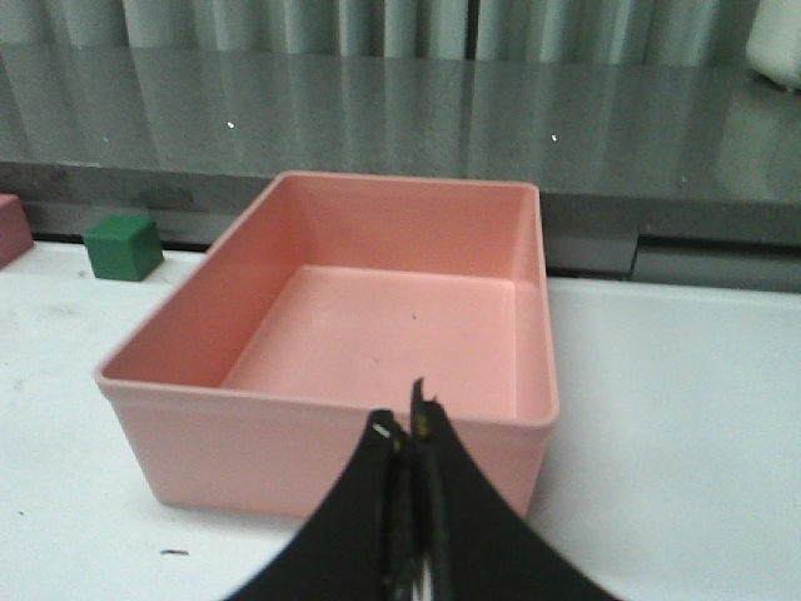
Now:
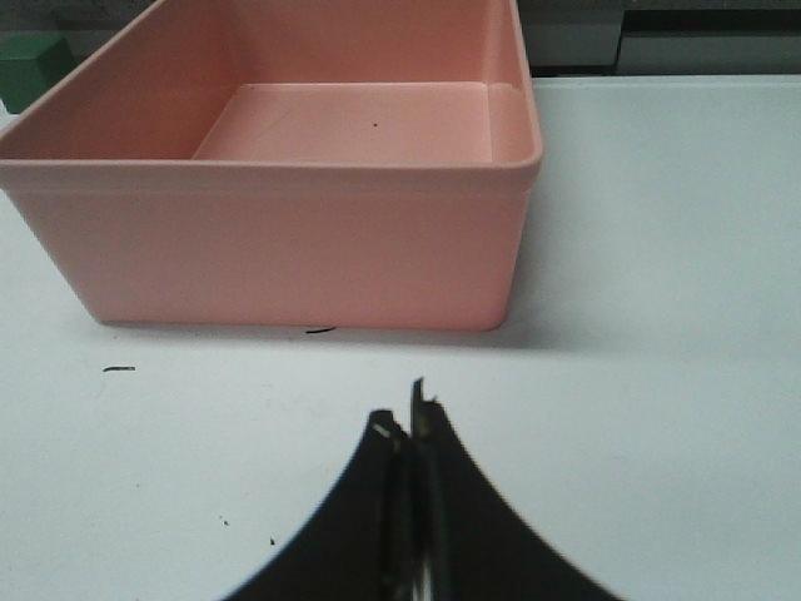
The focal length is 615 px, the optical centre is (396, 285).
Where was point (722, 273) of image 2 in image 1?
[722, 503]
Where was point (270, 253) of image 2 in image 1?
[320, 465]
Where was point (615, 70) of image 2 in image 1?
[630, 277]
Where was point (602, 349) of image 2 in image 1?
[609, 576]
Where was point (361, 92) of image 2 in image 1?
[402, 280]
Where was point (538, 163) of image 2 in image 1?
[555, 423]
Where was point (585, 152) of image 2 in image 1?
[600, 360]
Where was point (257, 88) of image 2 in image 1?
[313, 271]
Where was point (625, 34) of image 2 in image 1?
[639, 250]
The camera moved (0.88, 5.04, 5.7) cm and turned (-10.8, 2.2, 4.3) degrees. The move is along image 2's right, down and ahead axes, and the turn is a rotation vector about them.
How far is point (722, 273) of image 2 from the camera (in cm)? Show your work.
Match in image 1: (722, 503)
Lens distortion: small
Without the rotation = (722, 503) rotated by (10.8, -2.2, -4.3) degrees = (689, 354)
Parallax in y = 354 - 273 = 81 px
Pixels from centre = 354 - 285 = 69 px
Depth = (focal length * move down - pixels from centre * move ahead) / parallax = (615 * 5.04 - 69 * 5.7) / 81 = (3099.6 - 393.3) / 81 = 2706.3 / 81 = 33.4 cm
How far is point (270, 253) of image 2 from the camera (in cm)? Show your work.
Match in image 1: (320, 465)
Lens distortion: small
Without the rotation = (320, 465) rotated by (10.8, -2.2, -4.3) degrees = (308, 351)
Parallax in y = 351 - 253 = 98 px
Pixels from centre = 351 - 285 = 66 px
Depth = (focal length * move down - pixels from centre * move ahead) / parallax = (615 * 5.04 - 66 * 5.7) / 98 = (3099.6 - 376.2) / 98 = 2723.4 / 98 = 27.8 cm
